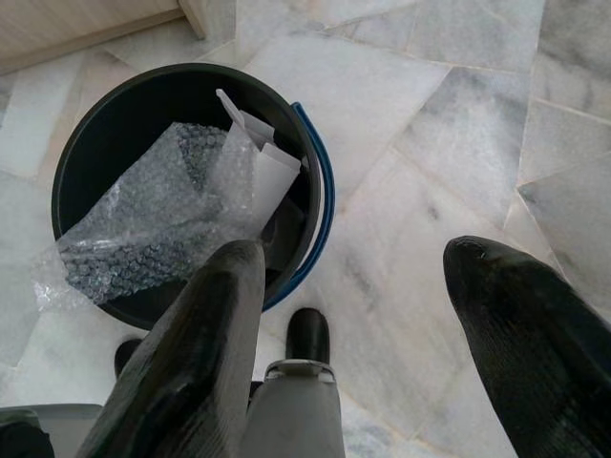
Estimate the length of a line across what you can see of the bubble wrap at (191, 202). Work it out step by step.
Physical span ~ 22.8 cm
Endpoints: (94, 302), (251, 142)
Apparent span = sqrt((251 - 94)**2 + (302 - 142)**2) = 224 px
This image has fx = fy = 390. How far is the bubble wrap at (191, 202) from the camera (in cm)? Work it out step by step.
Depth = focal length * physical span / apparent span = 390 * 22.8 / 224 = 39.7 cm
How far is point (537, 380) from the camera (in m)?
0.06
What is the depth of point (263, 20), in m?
0.70
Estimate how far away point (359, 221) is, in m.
0.65
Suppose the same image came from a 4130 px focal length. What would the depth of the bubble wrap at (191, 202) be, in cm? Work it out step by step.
Depth = focal length * physical span / apparent span = 4130 * 22.8 / 224 = 420.4 cm
